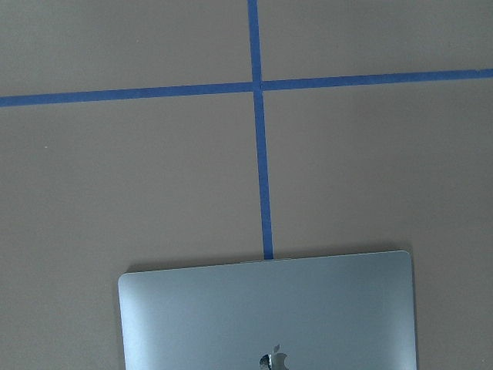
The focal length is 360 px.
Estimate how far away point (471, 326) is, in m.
0.390
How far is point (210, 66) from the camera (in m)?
0.371
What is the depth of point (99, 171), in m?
0.372
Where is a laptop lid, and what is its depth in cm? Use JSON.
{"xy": [337, 312], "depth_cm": 37.5}
